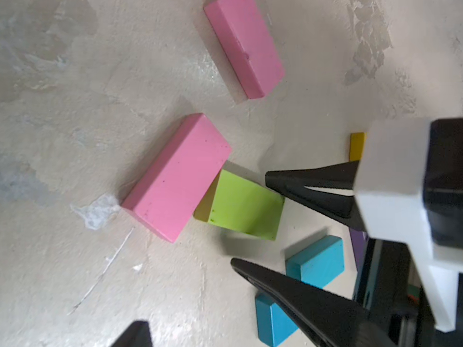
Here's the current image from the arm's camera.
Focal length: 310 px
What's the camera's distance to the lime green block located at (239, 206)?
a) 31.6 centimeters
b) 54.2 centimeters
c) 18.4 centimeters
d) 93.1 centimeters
c
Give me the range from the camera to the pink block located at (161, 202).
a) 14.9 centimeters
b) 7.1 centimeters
a
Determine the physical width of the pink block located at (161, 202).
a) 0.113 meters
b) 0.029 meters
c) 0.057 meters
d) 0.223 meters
b
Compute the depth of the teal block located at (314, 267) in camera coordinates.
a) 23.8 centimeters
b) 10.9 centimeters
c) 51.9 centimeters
a
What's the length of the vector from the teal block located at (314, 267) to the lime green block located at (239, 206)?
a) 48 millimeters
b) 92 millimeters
b
